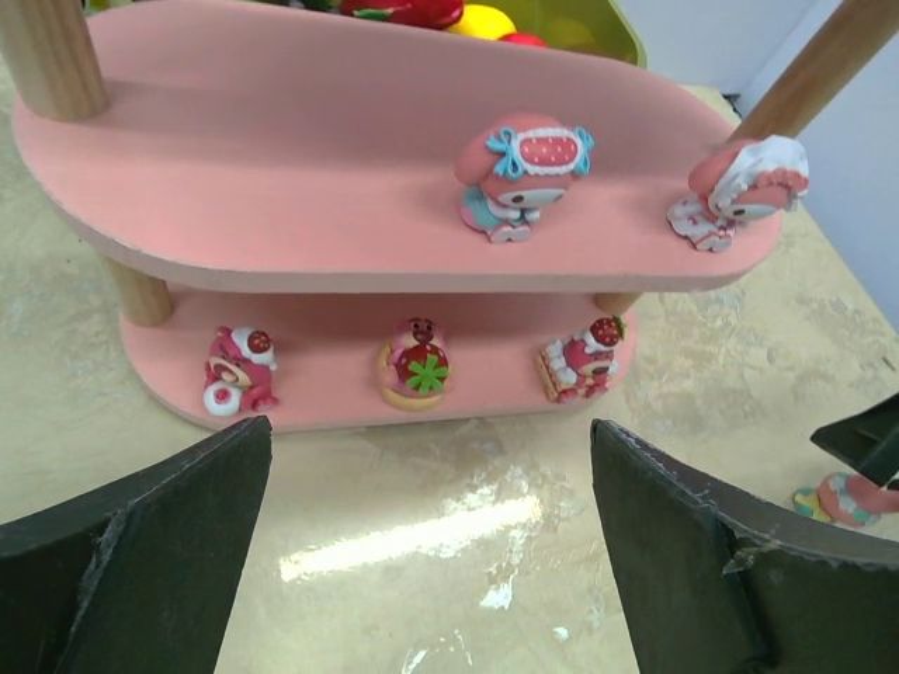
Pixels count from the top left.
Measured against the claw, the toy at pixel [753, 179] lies right.
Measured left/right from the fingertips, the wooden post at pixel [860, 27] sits 0.204 m right.
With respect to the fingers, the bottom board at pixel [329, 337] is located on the left.
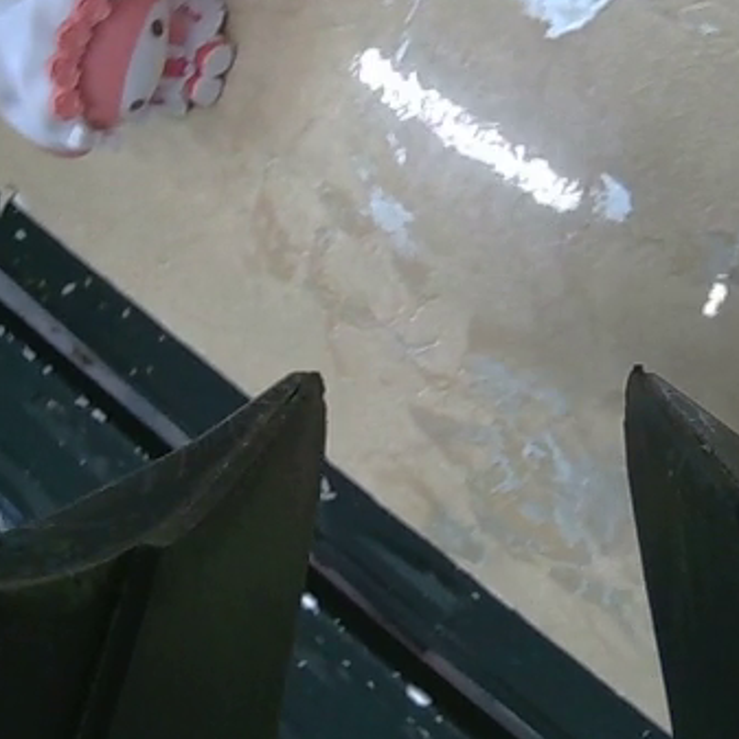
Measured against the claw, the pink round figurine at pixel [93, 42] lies left.
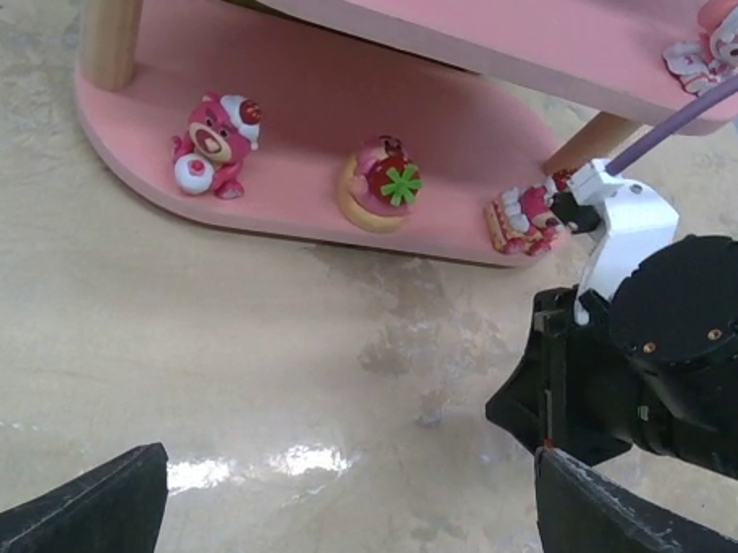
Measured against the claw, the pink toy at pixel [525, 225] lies right.
